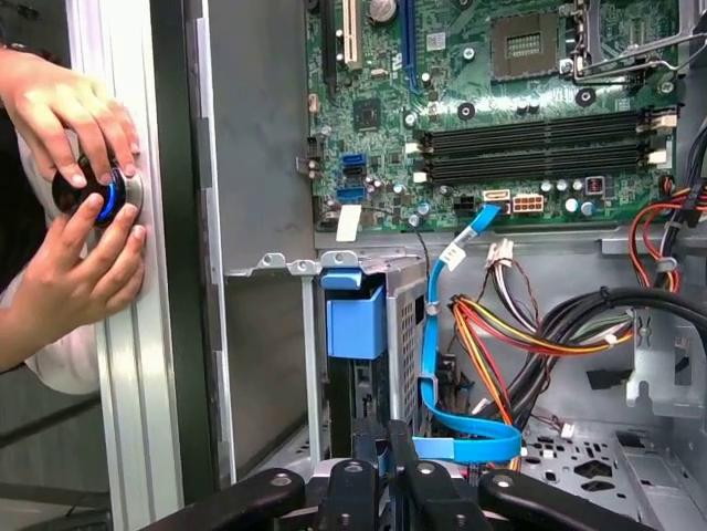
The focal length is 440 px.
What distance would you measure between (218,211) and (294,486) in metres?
0.136

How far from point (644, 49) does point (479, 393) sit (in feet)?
0.810

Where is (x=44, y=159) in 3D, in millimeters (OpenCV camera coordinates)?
(-279, -101, 390)

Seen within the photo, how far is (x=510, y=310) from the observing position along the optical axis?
288 mm

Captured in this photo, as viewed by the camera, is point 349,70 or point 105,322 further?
point 105,322

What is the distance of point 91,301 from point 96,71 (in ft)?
0.753

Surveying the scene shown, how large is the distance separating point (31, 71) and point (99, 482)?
1.503m

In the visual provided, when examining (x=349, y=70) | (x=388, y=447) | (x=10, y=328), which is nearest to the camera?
(x=388, y=447)

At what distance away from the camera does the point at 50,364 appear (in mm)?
620

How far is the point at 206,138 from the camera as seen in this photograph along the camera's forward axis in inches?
7.89

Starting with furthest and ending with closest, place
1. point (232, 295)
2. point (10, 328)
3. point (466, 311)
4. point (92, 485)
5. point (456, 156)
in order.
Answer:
point (92, 485) > point (10, 328) > point (456, 156) > point (466, 311) > point (232, 295)

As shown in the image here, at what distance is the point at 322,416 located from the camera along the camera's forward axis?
0.695ft

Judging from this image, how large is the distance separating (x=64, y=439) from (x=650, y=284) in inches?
70.52

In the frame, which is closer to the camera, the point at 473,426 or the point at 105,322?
the point at 473,426

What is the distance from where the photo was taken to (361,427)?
0.497 ft

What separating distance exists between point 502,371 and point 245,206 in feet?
0.711

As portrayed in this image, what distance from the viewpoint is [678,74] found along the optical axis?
0.269 m

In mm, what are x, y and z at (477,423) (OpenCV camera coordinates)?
(60, 73, 209)

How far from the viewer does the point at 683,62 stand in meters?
0.250

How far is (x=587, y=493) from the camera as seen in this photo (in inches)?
9.51

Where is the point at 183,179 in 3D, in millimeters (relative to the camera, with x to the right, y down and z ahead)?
(-78, -42, 200)

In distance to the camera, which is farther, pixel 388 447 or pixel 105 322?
pixel 105 322

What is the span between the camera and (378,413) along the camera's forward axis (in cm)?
20.4
